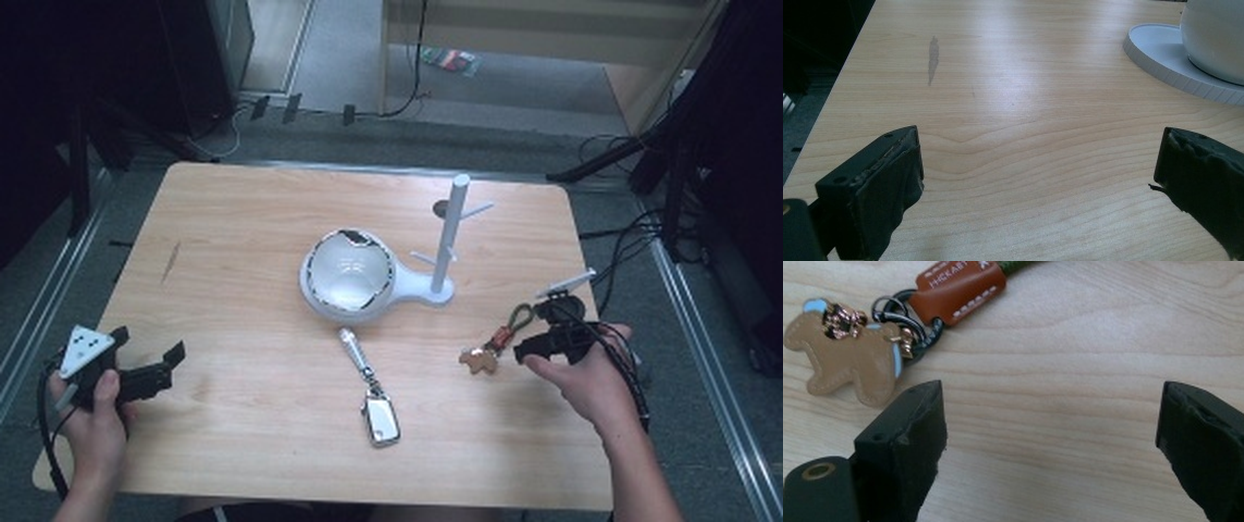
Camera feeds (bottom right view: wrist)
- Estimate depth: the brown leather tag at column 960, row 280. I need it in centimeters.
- 12.7cm, roughly.
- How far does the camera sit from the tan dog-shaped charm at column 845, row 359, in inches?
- 5.3in or so.
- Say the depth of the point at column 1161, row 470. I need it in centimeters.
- Roughly 14.6cm from the viewpoint.
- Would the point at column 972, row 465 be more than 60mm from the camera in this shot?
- yes
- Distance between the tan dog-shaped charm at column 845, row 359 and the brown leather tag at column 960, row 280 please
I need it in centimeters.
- About 5.9cm, straight-line.
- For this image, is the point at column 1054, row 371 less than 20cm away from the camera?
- yes
